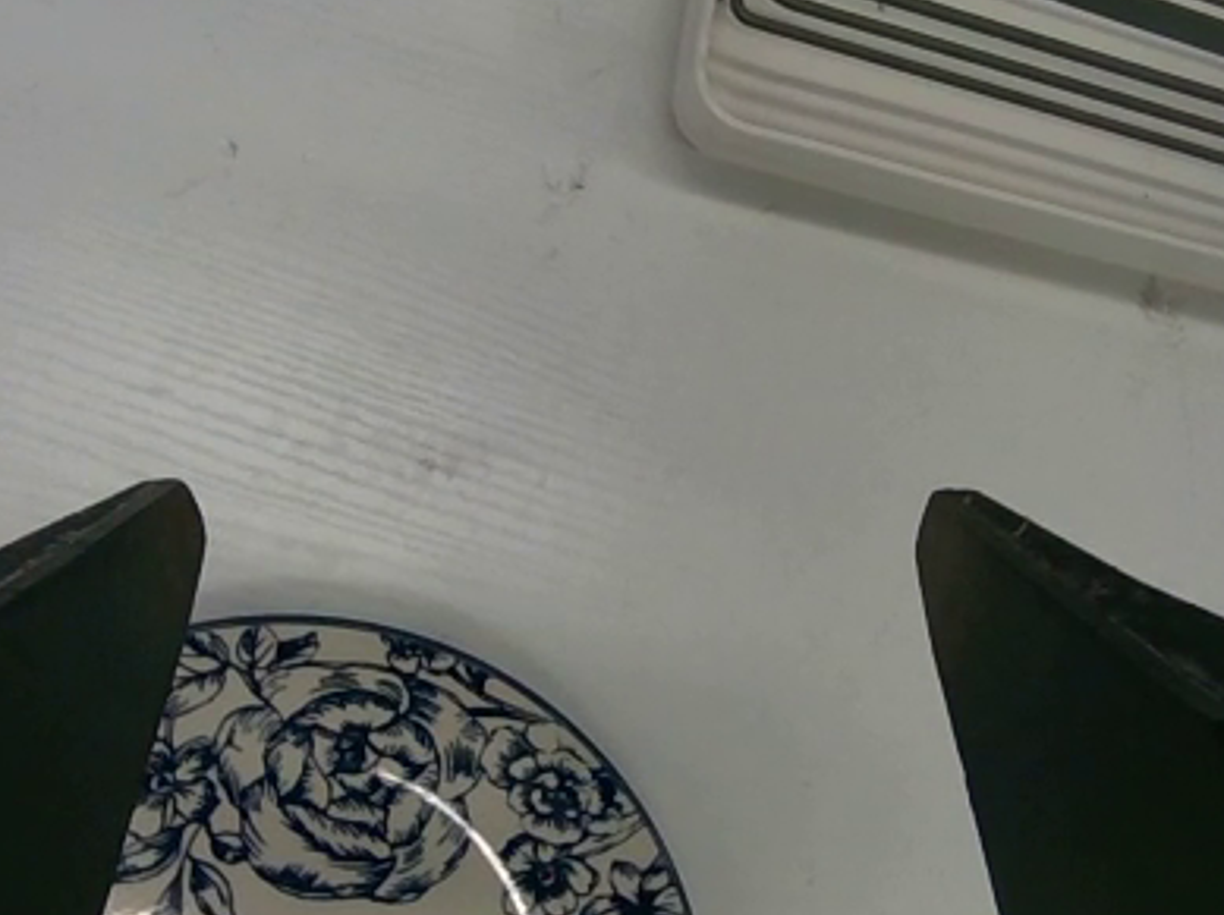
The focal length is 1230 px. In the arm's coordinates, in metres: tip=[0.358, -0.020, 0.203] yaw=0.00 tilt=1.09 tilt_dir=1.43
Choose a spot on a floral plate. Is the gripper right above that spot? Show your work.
Floral plate: pixel (398, 888)
Spot straight below the gripper: (403, 561)
Gap right in the picture ≈ 0.000 m
Gap up in the picture ≈ -0.082 m
Picture right, in the arm's axes = (cos(yaw), sin(yaw)) = (cos(0.00), sin(0.00)) = (1.000, 0.000)
Picture up, in the arm's axes = (-sin(yaw), cos(yaw)) = (0.000, 1.000)
Move = gap right * picture right + gap up * picture up = 0.000 * (1.000, 0.000) + (-0.082) * (0.000, 1.000) = (0.000, -0.082) m
New position = tip + move = (0.358, -0.020) + (0.000, -0.082) = (0.358, -0.102) m
Distance to move = sqrt(0.000^2 + (-0.082)^2) = 0.082 m
Lined up (within 0.02 m)? 0.082 >= 0.02, so no
